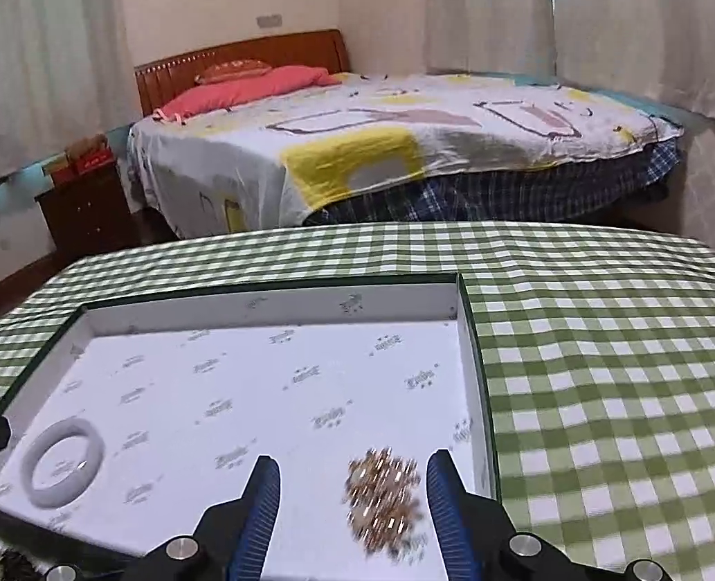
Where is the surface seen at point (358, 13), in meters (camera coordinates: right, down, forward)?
(0.008, -1.846, 2.373)

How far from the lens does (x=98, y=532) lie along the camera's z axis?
17.1 cm

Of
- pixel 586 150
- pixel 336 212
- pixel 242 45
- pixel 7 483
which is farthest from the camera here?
pixel 242 45

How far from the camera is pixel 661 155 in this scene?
1.066m

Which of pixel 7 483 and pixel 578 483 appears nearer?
pixel 578 483

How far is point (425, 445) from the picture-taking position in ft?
0.677

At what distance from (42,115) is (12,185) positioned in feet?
1.419

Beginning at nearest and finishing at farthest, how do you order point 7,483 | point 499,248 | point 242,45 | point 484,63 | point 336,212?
point 7,483 < point 499,248 < point 336,212 < point 484,63 < point 242,45

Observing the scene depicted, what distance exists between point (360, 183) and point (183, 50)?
227.2 centimetres

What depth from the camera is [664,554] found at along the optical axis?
129 mm

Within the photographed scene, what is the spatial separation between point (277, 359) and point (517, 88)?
1510 millimetres

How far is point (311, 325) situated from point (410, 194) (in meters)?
0.390

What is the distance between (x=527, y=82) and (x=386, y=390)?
178.8 centimetres

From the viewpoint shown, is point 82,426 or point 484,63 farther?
point 484,63

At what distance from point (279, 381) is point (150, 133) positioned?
1746 millimetres

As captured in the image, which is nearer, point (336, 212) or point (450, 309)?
point (450, 309)

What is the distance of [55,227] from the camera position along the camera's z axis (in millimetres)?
1759

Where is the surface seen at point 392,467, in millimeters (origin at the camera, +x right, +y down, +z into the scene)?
(16, 80, 181)

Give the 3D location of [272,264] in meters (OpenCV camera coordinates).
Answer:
(-0.090, -0.028, 0.447)

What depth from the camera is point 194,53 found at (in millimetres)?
2123

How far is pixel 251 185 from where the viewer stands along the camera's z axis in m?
0.626

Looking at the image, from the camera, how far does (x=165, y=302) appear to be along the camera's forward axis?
1.058 feet

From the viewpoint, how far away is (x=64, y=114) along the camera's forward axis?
1.765 m
